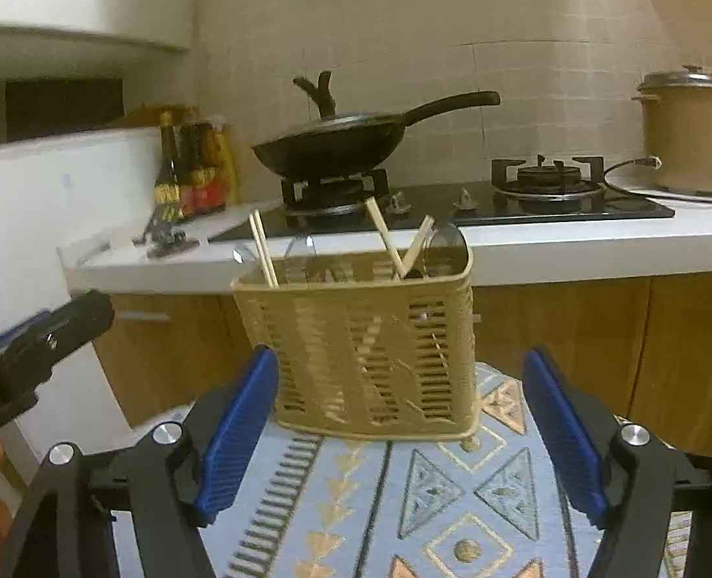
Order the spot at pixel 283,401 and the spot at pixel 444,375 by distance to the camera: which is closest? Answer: Of the spot at pixel 283,401 and the spot at pixel 444,375, nearest the camera position is the spot at pixel 444,375.
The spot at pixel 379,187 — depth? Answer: Measured from the camera, the spot at pixel 379,187 is 769 millimeters away.
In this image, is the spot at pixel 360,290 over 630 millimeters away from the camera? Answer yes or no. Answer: no
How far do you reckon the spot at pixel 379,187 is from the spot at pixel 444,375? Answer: From the spot at pixel 379,187 to the spot at pixel 444,375 it is 547 millimeters.
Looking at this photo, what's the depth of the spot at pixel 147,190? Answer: From the lens, the spot at pixel 147,190 is about 907 millimeters away.
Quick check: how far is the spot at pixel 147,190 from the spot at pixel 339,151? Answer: From the spot at pixel 147,190 to the spot at pixel 339,151 it is 560 millimeters.
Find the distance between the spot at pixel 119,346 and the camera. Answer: The z-distance from the camera to the spot at pixel 119,346 is 700 millimeters.
